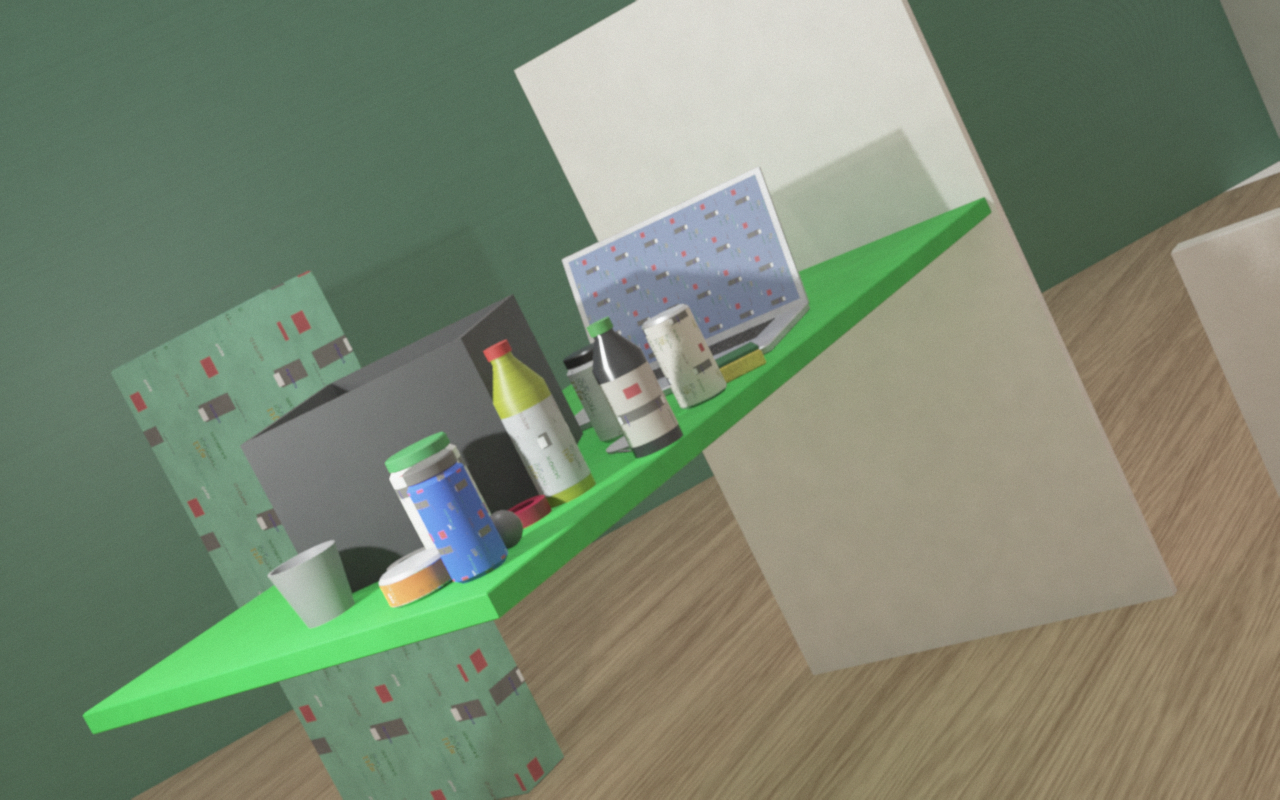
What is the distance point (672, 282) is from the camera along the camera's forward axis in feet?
8.59

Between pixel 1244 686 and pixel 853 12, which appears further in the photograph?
pixel 853 12

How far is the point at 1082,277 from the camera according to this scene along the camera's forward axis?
19.225 feet

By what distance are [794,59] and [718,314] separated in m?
0.56

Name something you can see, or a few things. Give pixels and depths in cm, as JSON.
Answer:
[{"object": "cup", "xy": [315, 584], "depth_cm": 195.3}, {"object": "laptop", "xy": [698, 268], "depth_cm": 260.0}]

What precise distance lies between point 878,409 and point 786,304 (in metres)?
0.59

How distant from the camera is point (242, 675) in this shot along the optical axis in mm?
1962

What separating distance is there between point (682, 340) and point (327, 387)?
0.55 metres

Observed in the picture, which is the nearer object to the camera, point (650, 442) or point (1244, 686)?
point (650, 442)

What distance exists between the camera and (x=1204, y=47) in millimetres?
6081

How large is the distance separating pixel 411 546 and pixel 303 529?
0.13 meters

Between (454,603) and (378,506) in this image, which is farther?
(378,506)

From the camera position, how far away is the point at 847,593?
128.32 inches

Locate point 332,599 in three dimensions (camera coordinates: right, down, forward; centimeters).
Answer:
(-35.2, 22.9, 196.4)

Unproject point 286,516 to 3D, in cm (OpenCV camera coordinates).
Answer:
(-42.4, 14.0, 205.6)

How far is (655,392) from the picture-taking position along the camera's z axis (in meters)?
2.01

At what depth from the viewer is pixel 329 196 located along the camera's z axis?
17.358 feet

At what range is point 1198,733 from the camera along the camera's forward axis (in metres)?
2.41
